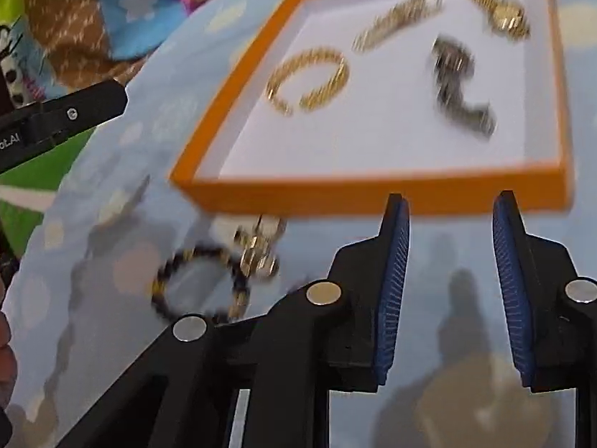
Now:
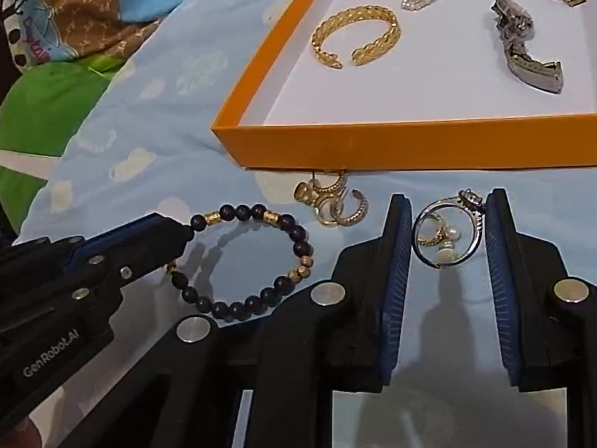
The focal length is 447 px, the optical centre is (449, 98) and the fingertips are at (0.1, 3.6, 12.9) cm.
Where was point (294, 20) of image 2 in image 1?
[251, 66]
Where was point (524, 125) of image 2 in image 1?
[447, 175]
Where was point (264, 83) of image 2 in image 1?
[219, 132]
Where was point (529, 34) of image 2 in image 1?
[468, 74]
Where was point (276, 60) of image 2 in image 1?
[232, 108]
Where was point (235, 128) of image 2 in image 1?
[191, 179]
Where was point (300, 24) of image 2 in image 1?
[257, 70]
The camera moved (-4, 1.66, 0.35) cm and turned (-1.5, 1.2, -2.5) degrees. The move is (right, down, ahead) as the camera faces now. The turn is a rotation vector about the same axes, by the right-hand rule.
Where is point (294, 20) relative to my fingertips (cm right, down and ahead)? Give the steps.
Match in image 1: (251, 66)
Lens distortion: too large to triangulate
Depth ≈ 28.4 cm
Right of the camera ≈ -10.3 cm
Down from the camera ≈ -5.3 cm
From the fingertips = (right, down, depth) − fingertips = (-10.3, -5.3, 28.4) − (0.1, 3.6, 12.9) = (-10.4, -8.9, 15.5) cm
Would the fingertips close on that exact spot? no
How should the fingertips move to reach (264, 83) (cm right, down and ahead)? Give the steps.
Match in image 1: (219, 132)
Lens distortion: too large to triangulate
Depth ≈ 24.9 cm
Right of the camera ≈ -11.0 cm
Down from the camera ≈ -0.9 cm
From the fingertips = (right, down, depth) − fingertips = (-11.0, -0.9, 24.9) − (0.1, 3.6, 12.9) = (-11.1, -4.5, 12.0) cm
Would the fingertips close on that exact spot? no
